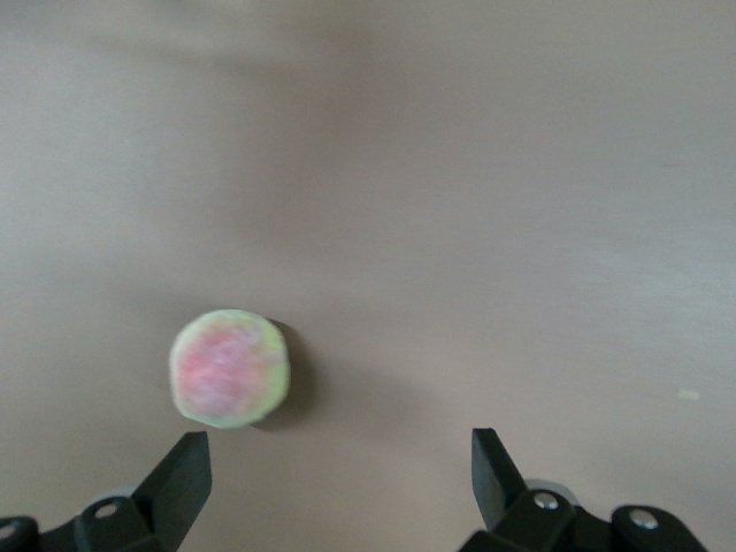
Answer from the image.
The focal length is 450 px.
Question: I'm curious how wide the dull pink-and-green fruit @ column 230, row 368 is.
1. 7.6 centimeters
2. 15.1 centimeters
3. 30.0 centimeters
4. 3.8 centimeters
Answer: 1

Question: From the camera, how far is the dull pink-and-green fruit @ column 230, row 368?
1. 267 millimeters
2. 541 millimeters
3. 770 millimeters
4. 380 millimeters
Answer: 1

